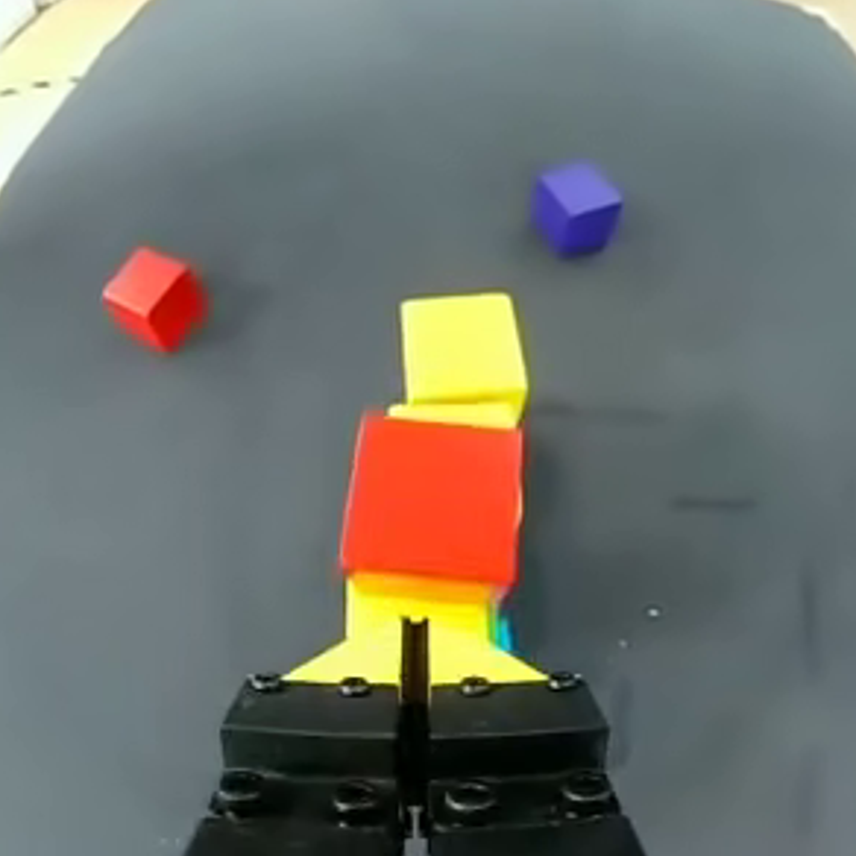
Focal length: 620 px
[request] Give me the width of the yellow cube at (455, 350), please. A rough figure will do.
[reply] 0.03 meters, roughly.
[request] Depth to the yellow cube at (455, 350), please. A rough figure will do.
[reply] It's 0.16 meters away.
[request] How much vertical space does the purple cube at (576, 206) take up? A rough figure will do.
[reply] It's 0.03 meters tall.
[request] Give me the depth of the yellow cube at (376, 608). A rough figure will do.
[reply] That's 0.11 meters.
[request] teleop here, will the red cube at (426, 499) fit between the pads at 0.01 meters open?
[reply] No.
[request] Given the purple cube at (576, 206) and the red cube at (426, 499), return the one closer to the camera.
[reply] The closer one is the red cube.
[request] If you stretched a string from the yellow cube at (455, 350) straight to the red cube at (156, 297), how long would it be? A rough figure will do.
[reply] I get 0.15 meters.
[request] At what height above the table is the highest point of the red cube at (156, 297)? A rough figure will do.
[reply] Its top is 0.03 meters up.
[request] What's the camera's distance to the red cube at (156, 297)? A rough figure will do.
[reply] Roughly 0.24 meters from the viewpoint.
